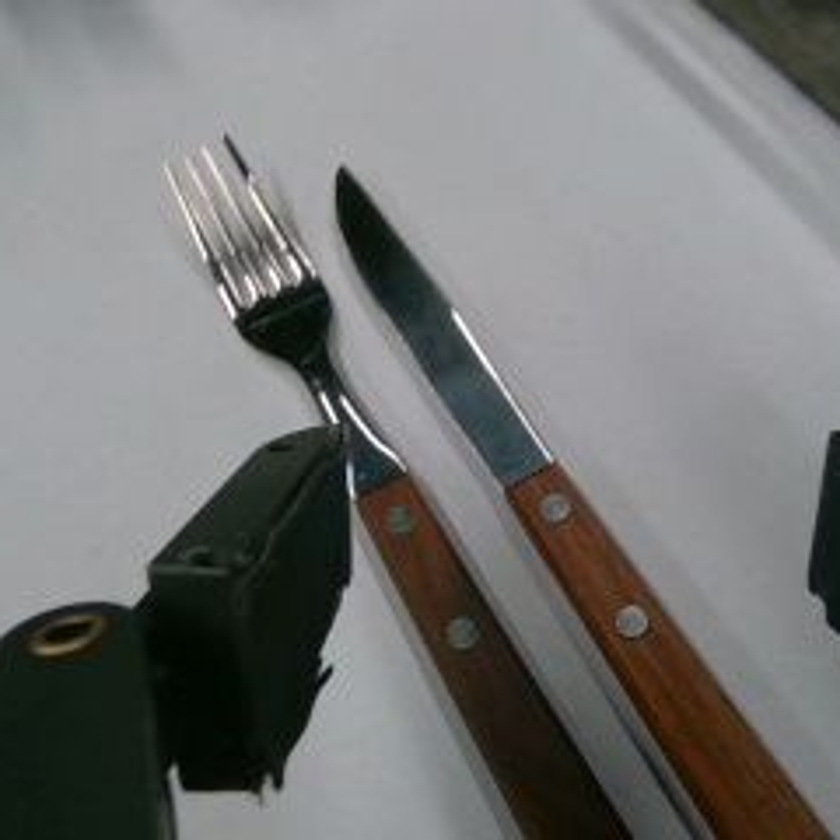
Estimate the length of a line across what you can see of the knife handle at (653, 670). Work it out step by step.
Actual size ≈ 1.4 cm
Opposite edges: (627, 689), (690, 644)
Size in pixels = √((690 − 627)² + (689 − 644)²) = 77 px
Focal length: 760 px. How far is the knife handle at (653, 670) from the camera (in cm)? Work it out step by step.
Depth = focal length × actual size ÷ size in pixels = 760 × 1.4 ÷ 77 = 13.8 cm
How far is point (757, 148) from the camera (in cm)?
21.0
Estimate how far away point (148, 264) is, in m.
0.201
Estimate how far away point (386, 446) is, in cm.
16.7
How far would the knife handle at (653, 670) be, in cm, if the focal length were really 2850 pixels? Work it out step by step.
Depth = focal length × actual size ÷ size in pixels = 2850 × 1.4 ÷ 77 = 51.8 cm
